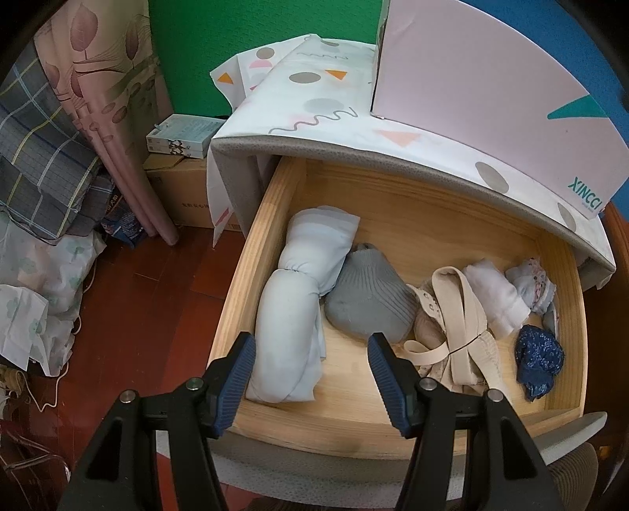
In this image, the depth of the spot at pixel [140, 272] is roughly 23.5 in.
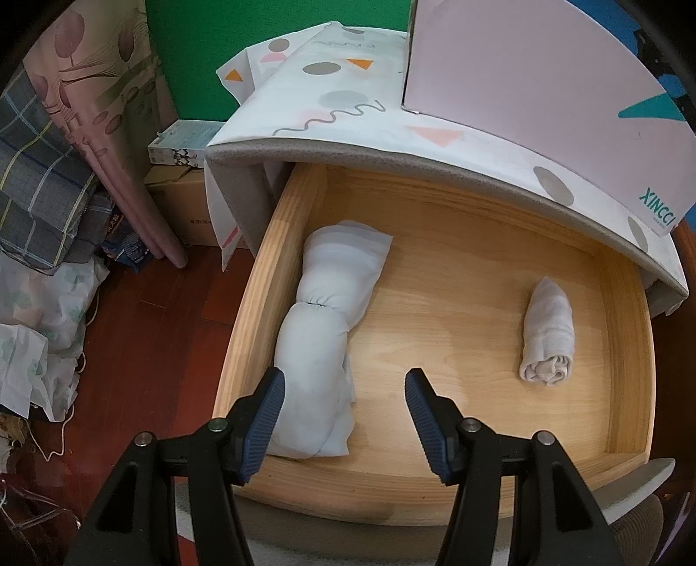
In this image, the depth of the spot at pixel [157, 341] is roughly 20.8 in.
